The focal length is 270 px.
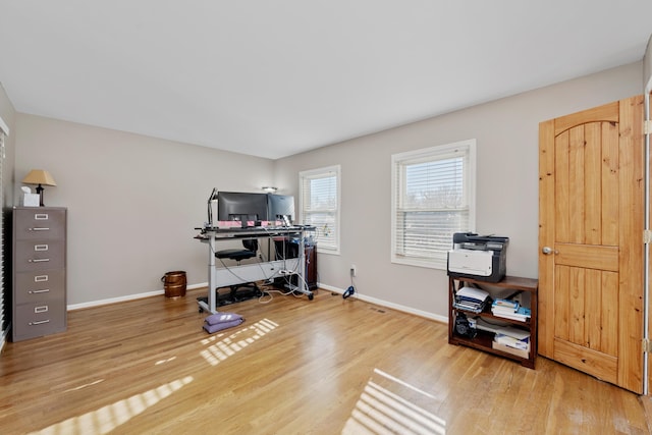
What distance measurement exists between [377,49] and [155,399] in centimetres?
283

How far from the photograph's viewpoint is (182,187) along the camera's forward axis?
173 inches

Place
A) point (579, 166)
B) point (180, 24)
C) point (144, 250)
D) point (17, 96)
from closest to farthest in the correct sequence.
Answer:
point (180, 24) → point (579, 166) → point (17, 96) → point (144, 250)

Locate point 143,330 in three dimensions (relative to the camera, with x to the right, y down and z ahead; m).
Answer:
(-1.93, 1.19, 2.85)

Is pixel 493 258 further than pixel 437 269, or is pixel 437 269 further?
pixel 437 269

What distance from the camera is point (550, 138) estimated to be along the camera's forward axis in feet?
7.46

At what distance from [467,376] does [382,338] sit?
2.67 feet

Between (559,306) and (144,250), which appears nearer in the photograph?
(559,306)

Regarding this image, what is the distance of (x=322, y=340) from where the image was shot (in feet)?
8.65

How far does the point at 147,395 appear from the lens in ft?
5.95

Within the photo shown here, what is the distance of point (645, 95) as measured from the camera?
1.86 m

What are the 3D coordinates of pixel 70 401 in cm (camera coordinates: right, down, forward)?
(-166, 120, 175)

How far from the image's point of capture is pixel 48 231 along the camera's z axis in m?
2.74

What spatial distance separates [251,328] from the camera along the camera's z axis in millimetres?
2918

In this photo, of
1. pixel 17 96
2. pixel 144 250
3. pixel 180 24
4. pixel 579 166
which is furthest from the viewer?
pixel 144 250

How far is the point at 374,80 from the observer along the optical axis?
2.40 m

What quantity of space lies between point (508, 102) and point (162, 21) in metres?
2.98

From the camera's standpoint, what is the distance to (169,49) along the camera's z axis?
1940 mm

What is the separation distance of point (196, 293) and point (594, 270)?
4652 millimetres

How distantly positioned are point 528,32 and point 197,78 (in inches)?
98.7

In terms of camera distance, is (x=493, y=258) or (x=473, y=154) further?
(x=473, y=154)

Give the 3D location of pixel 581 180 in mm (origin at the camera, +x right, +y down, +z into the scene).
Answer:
(1992, -286, 2111)

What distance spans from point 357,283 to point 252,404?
248cm
